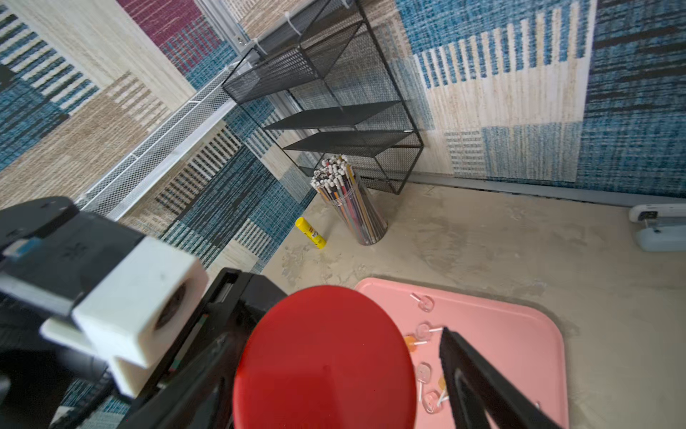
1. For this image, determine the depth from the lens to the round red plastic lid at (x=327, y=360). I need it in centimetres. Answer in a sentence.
Relative to the camera, the round red plastic lid at (x=327, y=360) sits at a depth of 8.4 centimetres.
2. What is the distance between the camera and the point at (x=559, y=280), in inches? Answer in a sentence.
Measured from the camera, the point at (x=559, y=280) is 13.0 inches away.
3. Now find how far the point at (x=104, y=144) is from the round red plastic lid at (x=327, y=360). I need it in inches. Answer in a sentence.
Measured in 3D, the distance from the round red plastic lid at (x=327, y=360) to the point at (x=104, y=144) is 25.8 inches.
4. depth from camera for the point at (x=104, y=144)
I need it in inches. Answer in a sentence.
From the lens, the point at (x=104, y=144) is about 19.4 inches away.
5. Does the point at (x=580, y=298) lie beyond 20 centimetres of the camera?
yes
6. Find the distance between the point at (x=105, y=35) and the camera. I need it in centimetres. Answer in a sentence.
From the lens, the point at (x=105, y=35) is about 46.7 centimetres away.
